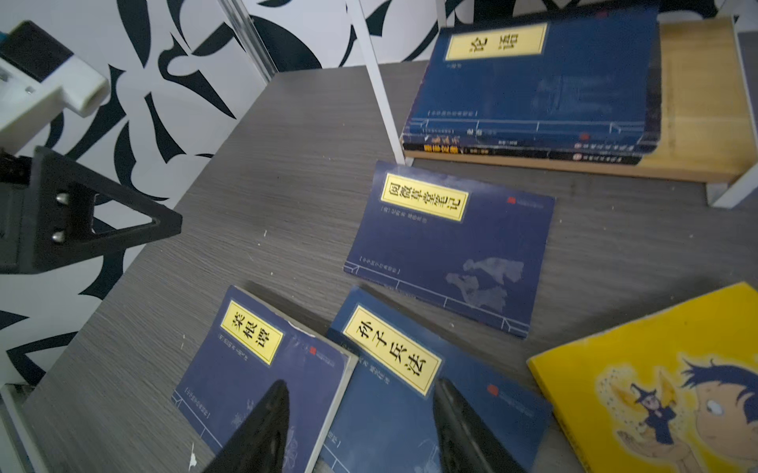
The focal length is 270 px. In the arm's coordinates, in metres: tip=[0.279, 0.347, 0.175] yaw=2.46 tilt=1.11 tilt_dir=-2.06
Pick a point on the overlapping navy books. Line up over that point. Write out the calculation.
Overlapping navy books: at (246, 368)
Going straight down, the gripper lands at: (426, 414)
Error right in the image ≈ -0.177 m
Error up in the image ≈ 0.043 m
Image right, in the arm's axes = (cos(yaw), sin(yaw)) = (cos(2.46), sin(2.46)) = (-0.777, 0.630)
Image up, in the arm's axes = (-sin(yaw), cos(yaw)) = (-0.630, -0.777)
Move = error right × image right + error up × image up = -0.177 × (-0.777, 0.630) + 0.043 × (-0.630, -0.777) = (0.110, -0.145) m
Target = tip + move = (0.279, 0.347) + (0.110, -0.145) = (0.389, 0.202) m
Distance to move = √(0.110² + (-0.145)²) = 0.182 m
Lined up before moving (within 0.02 m)? 0.182 ≥ 0.02, so no
